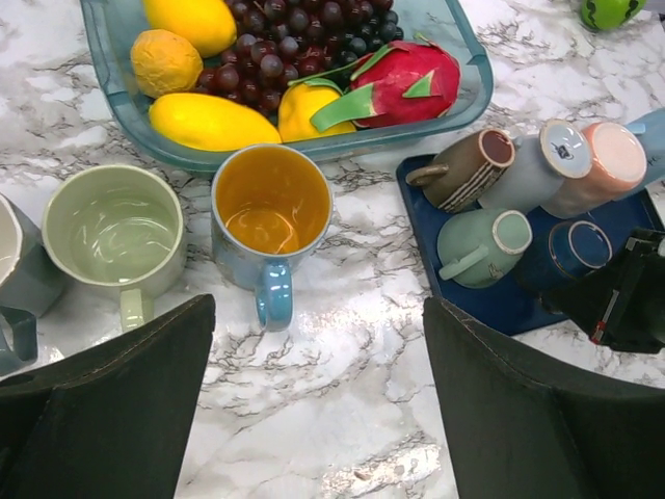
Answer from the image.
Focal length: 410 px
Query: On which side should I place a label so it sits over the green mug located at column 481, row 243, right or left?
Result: Right.
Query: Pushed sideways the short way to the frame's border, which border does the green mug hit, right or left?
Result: Right.
